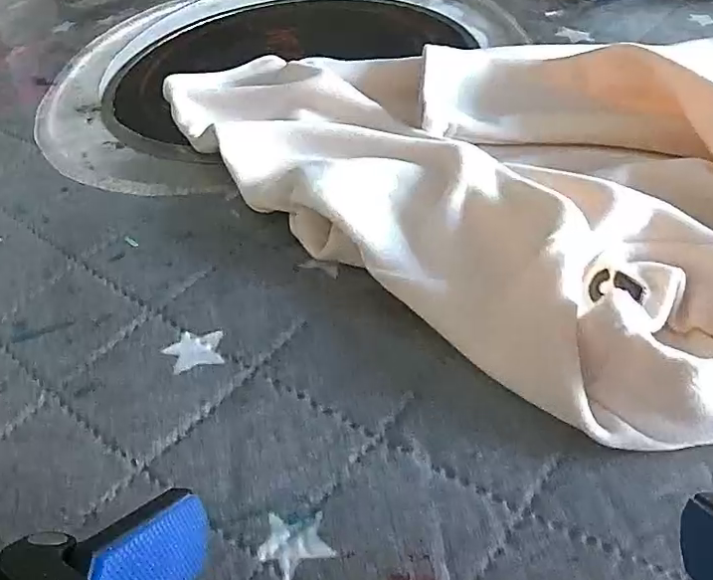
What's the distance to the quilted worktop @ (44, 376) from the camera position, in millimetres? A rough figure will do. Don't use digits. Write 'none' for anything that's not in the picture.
two hundred sixty-three millimetres
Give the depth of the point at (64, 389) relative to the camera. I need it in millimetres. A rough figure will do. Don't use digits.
two hundred fifty-six millimetres
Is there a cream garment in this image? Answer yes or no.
yes
